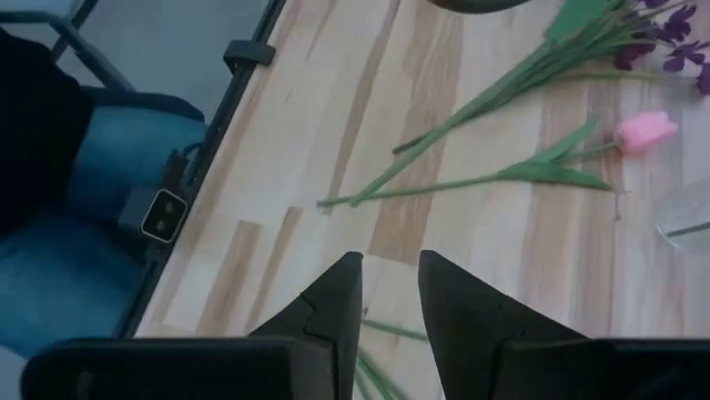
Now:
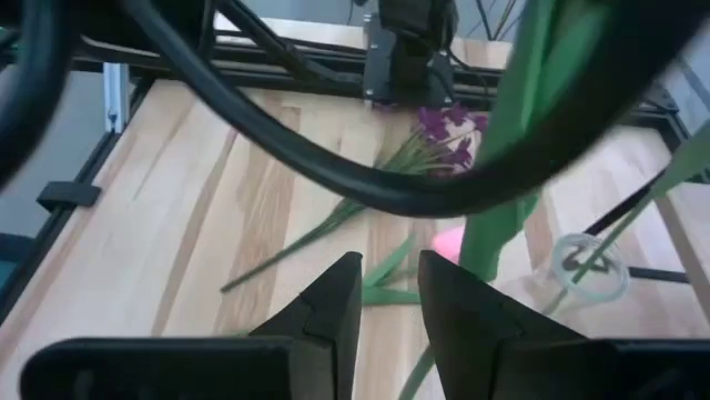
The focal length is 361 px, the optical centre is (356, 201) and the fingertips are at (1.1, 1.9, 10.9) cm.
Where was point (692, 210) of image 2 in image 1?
out of view
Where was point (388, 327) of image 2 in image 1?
[559, 209]
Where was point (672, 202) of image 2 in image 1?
out of view
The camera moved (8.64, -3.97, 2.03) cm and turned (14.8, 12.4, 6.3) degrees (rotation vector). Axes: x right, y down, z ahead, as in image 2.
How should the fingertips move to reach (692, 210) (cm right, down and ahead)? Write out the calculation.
Match in image 1: out of view, so can't triangulate
Depth ≈ 24.5 cm
Right of the camera ≈ 23.2 cm
Down from the camera ≈ 0.6 cm
From the fingertips = (right, down, depth) - fingertips = (23.2, 0.6, 24.5) - (1.1, 1.9, 10.9) = (22.1, -1.3, 13.6) cm
Between the fingers? no
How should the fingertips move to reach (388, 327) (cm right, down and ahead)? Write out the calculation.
Match in image 1: (559, 209)
Lens distortion: small
With the camera's turn undone = (559, 209) rotated by (-14.8, -12.4, -6.3) degrees = (475, 283)
Parallax in x = 475 - 388 = 87 px
Pixels from centre = 475 - 356 = 119 px
Depth = (focal length · move right - pixels from centre · move ahead) / parallax = (361 · 8.64 - 119 · 2.03) / 87 = (3119.04 - 241.57) / 87 = 2877.47 / 87 = 33.1 cm
Right of the camera = (x - centre x) · depth / focal length = (388 - 356) · 33.1 / 361 = 2.9 cm
Down from the camera = (y - centre y) · depth / focal length = (327 - 201) · 33.1 / 361 = 11.6 cm
From the fingertips = (right, down, depth) - fingertips = (2.9, 11.6, 33.1) - (1.1, 1.9, 10.9) = (1.8, 9.7, 22.2) cm
Between the fingers? no
